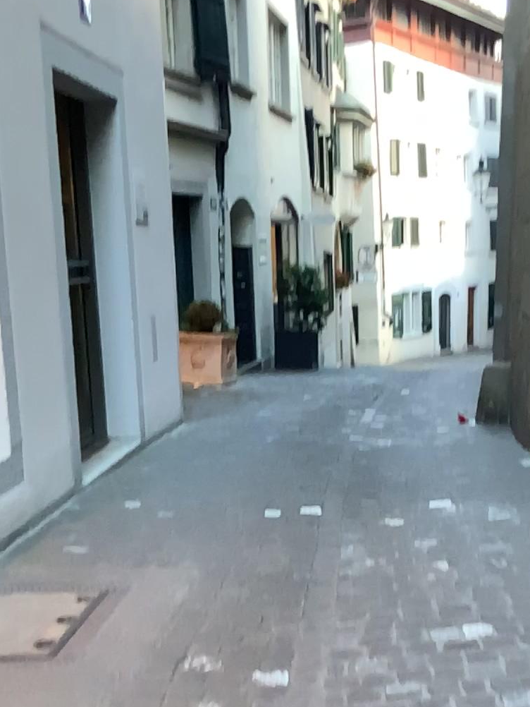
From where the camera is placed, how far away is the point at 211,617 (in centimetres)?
375

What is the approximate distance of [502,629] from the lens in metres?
3.51

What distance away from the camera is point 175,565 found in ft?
14.5

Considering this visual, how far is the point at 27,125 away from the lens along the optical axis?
198 inches
